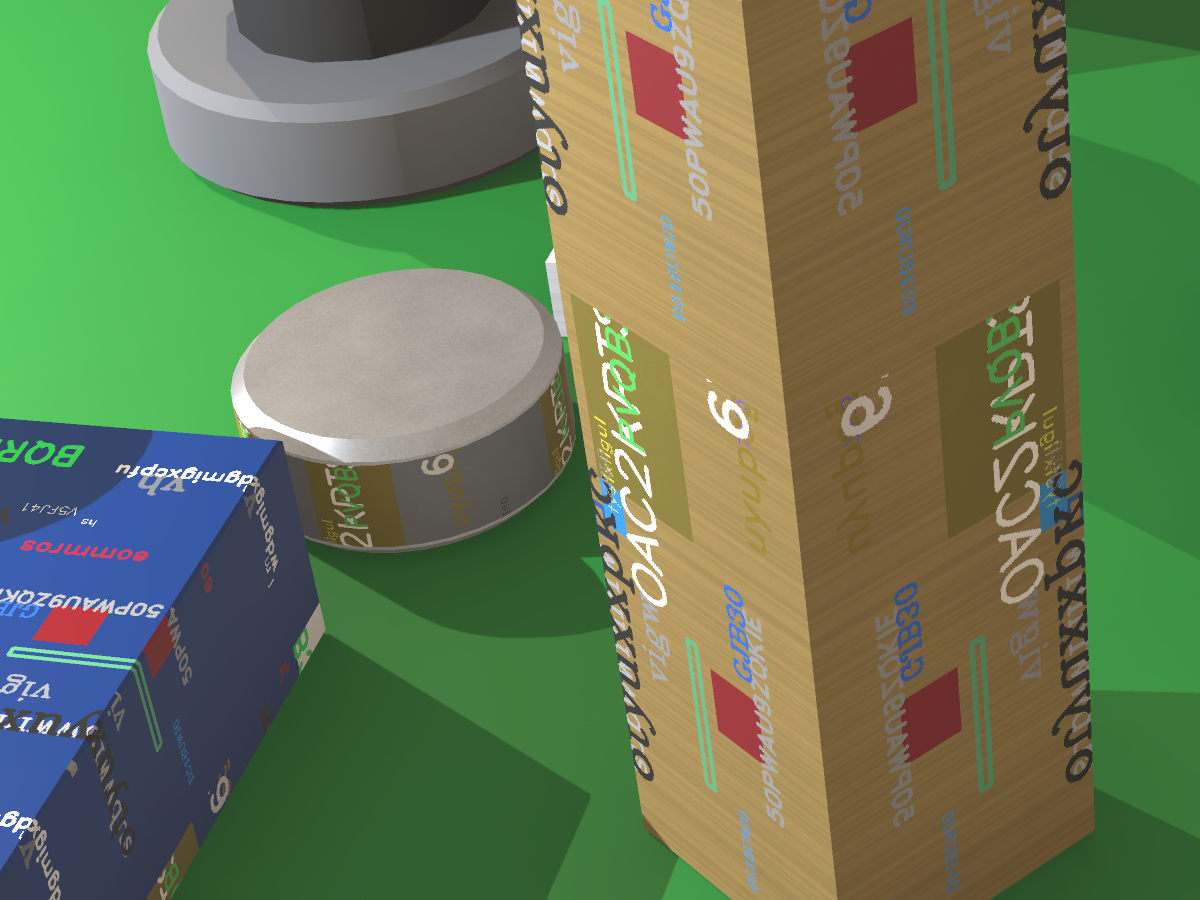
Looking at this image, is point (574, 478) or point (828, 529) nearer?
point (828, 529)

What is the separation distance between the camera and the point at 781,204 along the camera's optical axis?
0.490 meters

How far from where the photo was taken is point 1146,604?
68.4cm

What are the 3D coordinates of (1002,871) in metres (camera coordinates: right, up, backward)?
(0.083, -0.087, -0.610)

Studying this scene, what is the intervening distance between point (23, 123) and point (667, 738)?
42.4 cm

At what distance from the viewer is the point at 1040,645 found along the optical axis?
58.5cm

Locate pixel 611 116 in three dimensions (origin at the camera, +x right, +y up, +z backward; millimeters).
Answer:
(2, 58, -516)

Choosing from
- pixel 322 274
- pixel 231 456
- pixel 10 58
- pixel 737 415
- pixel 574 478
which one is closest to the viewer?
pixel 737 415

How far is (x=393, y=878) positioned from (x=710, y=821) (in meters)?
0.075

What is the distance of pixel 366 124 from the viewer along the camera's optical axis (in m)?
0.858

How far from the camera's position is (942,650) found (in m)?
0.567

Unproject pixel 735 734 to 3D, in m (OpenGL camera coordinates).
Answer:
(0.027, -0.056, -0.584)

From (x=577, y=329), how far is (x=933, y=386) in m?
0.072

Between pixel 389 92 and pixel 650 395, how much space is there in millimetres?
331

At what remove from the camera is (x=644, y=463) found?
56.5 cm

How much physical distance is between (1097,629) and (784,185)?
224mm

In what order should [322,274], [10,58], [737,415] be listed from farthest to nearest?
1. [10,58]
2. [322,274]
3. [737,415]

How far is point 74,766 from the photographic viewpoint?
596 millimetres

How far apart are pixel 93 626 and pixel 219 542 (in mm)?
37

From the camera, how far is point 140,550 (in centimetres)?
65.1

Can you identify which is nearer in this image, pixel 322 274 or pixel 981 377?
pixel 981 377

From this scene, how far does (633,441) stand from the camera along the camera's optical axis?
565 mm

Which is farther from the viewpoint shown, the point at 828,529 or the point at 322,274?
the point at 322,274
